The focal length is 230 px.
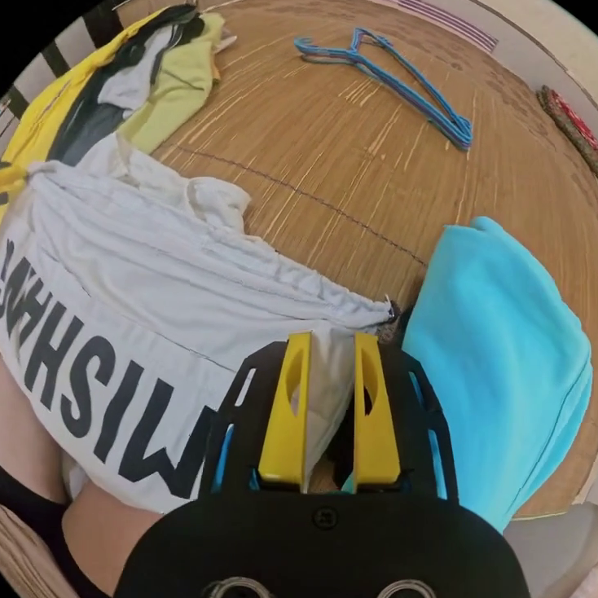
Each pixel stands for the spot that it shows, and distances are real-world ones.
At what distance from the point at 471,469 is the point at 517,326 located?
81mm

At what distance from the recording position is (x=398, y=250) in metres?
0.22

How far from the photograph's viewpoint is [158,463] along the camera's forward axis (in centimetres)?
14.6

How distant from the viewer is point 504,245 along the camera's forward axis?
8.8cm

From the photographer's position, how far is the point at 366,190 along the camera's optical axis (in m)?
0.23

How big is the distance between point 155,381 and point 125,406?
0.04 m

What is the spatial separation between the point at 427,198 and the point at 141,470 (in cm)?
42.2

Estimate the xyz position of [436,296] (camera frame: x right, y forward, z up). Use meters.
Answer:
(0.079, 0.117, 0.004)

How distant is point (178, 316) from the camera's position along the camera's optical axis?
0.18 metres

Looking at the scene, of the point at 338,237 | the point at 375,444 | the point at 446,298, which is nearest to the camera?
the point at 375,444

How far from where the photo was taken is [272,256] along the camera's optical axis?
0.19 m

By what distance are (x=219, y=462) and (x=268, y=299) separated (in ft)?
0.46

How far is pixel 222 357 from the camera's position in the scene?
0.580ft

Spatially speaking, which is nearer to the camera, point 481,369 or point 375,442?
point 375,442

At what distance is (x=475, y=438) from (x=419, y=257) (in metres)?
0.19

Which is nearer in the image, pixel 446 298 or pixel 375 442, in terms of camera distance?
pixel 375 442

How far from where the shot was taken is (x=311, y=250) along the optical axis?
215 millimetres

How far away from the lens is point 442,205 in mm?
242

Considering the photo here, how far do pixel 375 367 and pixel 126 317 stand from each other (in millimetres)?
211

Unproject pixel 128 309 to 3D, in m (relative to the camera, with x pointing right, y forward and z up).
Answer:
(-0.157, 0.178, -0.003)

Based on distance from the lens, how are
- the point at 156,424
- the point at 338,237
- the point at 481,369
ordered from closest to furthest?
the point at 481,369
the point at 156,424
the point at 338,237

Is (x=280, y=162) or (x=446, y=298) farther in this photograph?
(x=280, y=162)

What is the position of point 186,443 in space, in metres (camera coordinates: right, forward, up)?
(-0.100, 0.155, -0.117)
